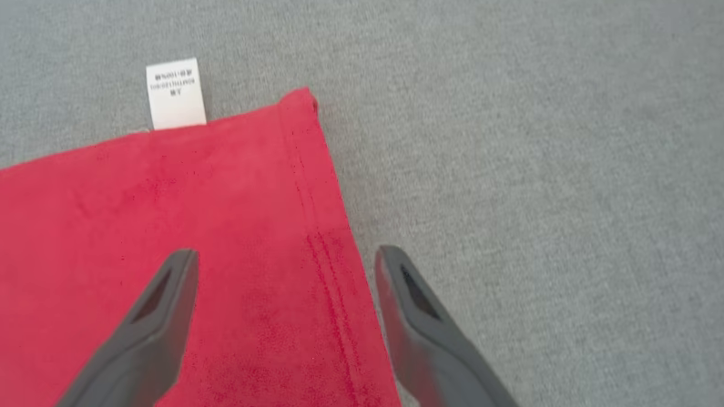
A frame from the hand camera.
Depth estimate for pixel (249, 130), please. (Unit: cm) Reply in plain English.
The estimated depth of pixel (249, 130) from the camera is 21.8 centimetres.
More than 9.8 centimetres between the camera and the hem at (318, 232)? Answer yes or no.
Yes.
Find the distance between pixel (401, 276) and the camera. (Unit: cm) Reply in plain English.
The range from the camera to pixel (401, 276) is 9.9 centimetres.
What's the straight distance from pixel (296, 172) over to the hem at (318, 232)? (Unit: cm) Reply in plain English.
Taking depth into account, pixel (296, 172) and the hem at (318, 232) are 3.2 centimetres apart.
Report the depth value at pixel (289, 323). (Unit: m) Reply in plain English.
Pixel (289, 323) appears at a camera distance of 0.179 metres.
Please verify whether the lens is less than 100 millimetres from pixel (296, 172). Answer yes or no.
No.
